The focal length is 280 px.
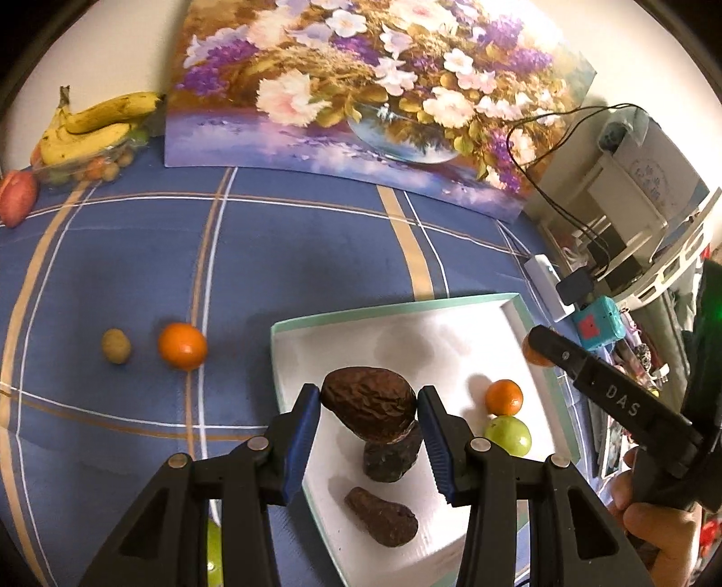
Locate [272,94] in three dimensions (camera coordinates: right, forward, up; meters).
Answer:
(-0.104, 0.224, 0.251)

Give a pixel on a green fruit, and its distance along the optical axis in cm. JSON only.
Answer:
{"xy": [507, 435], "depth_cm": 20.0}

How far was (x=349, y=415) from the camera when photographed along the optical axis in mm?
113

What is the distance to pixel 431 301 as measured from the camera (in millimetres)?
244

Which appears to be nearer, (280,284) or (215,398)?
(215,398)

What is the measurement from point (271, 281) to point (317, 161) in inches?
7.37

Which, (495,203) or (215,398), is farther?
(495,203)

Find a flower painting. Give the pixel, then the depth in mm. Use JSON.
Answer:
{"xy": [361, 90], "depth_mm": 245}

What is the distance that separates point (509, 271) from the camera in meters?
0.382

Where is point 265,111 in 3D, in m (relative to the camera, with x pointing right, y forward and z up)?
(-0.115, 0.239, 0.236)

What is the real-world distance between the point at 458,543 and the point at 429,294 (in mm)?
247

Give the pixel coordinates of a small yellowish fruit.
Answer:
[116, 345]

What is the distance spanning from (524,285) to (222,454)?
1.449 feet

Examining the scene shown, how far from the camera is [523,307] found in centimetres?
30.4

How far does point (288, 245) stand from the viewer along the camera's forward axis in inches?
9.80

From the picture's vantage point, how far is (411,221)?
13.22 inches

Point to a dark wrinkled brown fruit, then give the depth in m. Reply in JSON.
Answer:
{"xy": [368, 417], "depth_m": 0.110}

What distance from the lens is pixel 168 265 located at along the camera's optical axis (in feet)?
0.639

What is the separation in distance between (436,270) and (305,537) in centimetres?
28.5

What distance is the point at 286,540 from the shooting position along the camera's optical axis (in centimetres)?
13.8

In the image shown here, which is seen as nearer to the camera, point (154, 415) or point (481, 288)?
point (154, 415)

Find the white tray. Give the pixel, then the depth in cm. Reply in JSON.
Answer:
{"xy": [387, 312], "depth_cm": 23.0}

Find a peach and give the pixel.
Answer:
[17,198]
